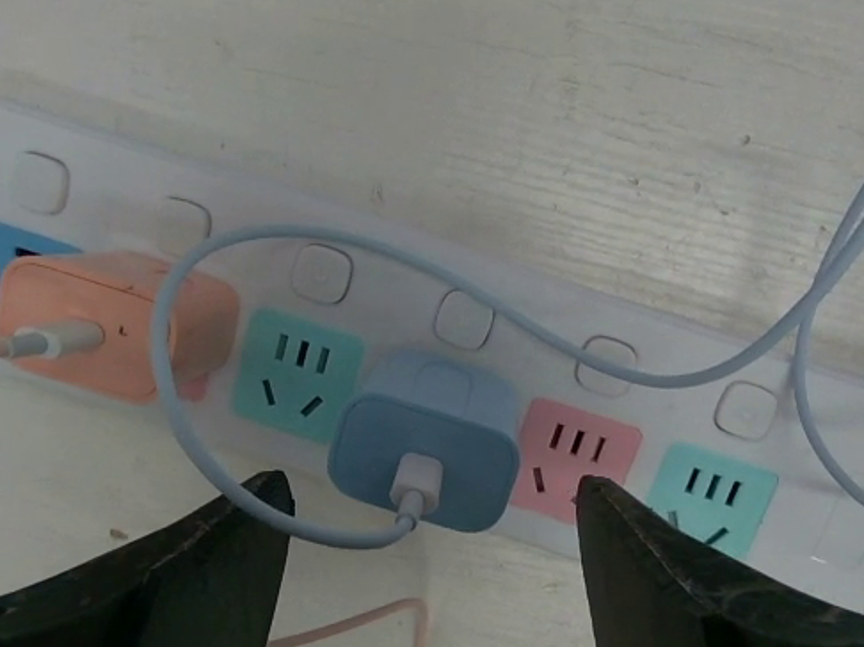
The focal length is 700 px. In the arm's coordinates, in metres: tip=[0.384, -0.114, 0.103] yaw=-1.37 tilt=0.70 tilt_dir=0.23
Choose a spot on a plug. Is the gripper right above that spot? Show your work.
Plug: pixel (427, 423)
Where the gripper would land: (430, 492)
Offset right in the picture ≈ -0.001 m
Offset up in the picture ≈ 0.014 m
Picture right, in the arm's axes = (cos(yaw), sin(yaw)) = (cos(-1.37), sin(-1.37)) = (0.199, -0.980)
Picture up, in the arm's axes = (-sin(yaw), cos(yaw)) = (0.980, 0.199)
Move = offset right × picture right + offset up × picture up = -0.001 × (0.199, -0.980) + 0.014 × (0.980, 0.199) = (0.014, 0.004) m
New position = tip + move = (0.384, -0.114) + (0.014, 0.004) = (0.398, -0.110) m
Length of the move = √(0.014² + 0.004²) = 0.015 m
Lined up (within 0.02 m)? 0.015 < 0.02, so yes
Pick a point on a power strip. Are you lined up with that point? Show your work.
Power strip: pixel (720, 459)
Where the gripper would land: (430, 492)
Offset right in the picture ≈ 0.078 m
Offset up in the picture ≈ -0.006 m, ignoring height (the point only appears above the landing spot because of the viewpoint)
Picture right, in the arm's axes = (cos(yaw), sin(yaw)) = (cos(-1.37), sin(-1.37)) = (0.199, -0.980)
Picture up, in the arm's axes = (-sin(yaw), cos(yaw)) = (0.980, 0.199)
Move = offset right × picture right + offset up × picture up = 0.078 × (0.199, -0.980) + (-0.006) × (0.980, 0.199) = (0.010, -0.078) m
New position = tip + move = (0.384, -0.114) + (0.010, -0.078) = (0.394, -0.192) m
Length of the move = √(0.010² + (-0.078)²) = 0.079 m
Lined up (within 0.02 m)? 0.079 ≥ 0.02, so no
